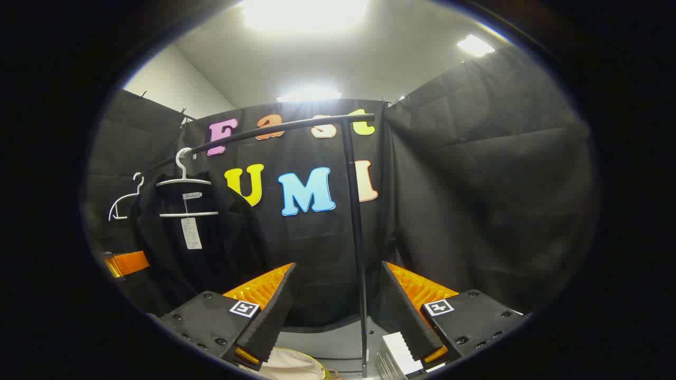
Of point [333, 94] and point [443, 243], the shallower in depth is point [443, 243].
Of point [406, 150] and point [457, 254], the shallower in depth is point [457, 254].
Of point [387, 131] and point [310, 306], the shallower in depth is point [310, 306].
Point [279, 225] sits 952 millimetres from the camera.
